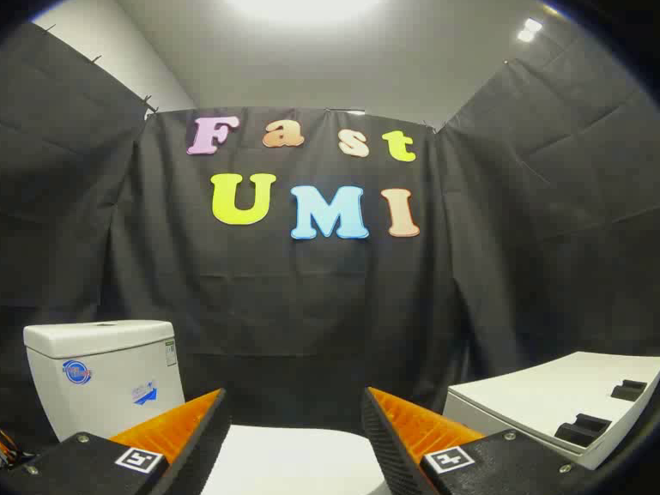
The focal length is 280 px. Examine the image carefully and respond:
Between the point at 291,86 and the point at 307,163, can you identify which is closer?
the point at 307,163

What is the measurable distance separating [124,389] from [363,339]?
3.195ft

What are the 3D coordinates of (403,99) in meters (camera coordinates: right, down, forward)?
(0.740, -1.671, 2.321)

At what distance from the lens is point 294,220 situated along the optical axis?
1.250 meters

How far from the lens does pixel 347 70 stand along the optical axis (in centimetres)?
212.2

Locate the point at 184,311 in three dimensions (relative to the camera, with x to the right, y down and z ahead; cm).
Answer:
(-60.2, 29.6, 102.2)

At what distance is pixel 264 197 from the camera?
4.151ft

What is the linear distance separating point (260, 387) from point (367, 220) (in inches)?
38.51

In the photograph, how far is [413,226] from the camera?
1.356 meters

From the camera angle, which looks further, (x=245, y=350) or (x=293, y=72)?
(x=293, y=72)

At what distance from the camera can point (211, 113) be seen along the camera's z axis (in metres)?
1.356

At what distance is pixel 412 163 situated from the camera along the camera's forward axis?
1.476 metres

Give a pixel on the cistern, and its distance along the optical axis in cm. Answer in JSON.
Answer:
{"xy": [107, 376], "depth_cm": 30.5}

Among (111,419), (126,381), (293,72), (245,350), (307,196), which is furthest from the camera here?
(293,72)

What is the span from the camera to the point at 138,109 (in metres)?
1.192

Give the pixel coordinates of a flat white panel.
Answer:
(544, 397)

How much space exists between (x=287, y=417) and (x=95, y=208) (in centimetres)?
137.7

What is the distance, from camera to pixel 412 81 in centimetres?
210.4

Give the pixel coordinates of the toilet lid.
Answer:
(296,470)

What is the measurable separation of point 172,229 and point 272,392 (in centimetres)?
93.3
